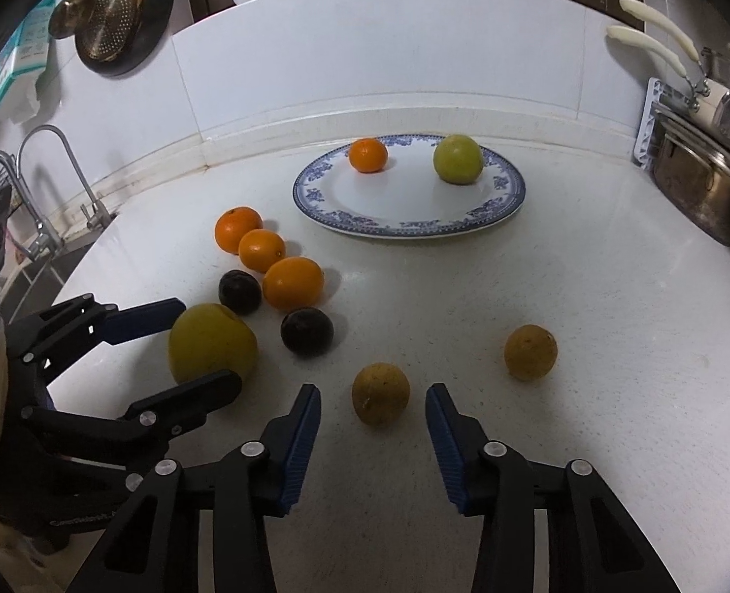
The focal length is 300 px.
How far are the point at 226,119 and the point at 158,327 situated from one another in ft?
1.223

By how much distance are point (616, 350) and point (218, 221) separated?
11.62 inches

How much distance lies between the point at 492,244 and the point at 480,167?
0.090 metres

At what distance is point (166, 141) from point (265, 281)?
0.430 m

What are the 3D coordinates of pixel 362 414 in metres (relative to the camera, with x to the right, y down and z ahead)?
(-0.001, 0.049, 0.121)

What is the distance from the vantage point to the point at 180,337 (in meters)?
0.123

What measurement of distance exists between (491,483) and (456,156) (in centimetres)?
25.4

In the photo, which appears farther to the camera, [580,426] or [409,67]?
[409,67]

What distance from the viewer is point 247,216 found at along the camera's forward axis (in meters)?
0.219

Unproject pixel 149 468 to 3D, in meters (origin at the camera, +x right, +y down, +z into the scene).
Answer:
(-0.075, 0.058, 0.072)

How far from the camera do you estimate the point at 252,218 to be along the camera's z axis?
0.220 meters

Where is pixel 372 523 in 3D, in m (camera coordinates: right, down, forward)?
(0.002, 0.093, 0.099)

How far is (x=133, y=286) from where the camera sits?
231 millimetres

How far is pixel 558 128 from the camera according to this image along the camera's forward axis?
0.324 metres

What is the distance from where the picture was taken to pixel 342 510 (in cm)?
10.4

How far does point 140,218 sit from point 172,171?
0.396ft

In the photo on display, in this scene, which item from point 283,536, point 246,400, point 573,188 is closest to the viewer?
point 283,536

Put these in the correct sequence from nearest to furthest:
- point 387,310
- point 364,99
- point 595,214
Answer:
point 387,310 → point 595,214 → point 364,99

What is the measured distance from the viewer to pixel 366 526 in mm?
99

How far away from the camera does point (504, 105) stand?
32.5 cm

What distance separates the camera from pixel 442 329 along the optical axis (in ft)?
0.530

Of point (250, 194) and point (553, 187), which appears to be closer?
point (553, 187)

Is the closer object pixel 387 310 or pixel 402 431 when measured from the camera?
pixel 402 431
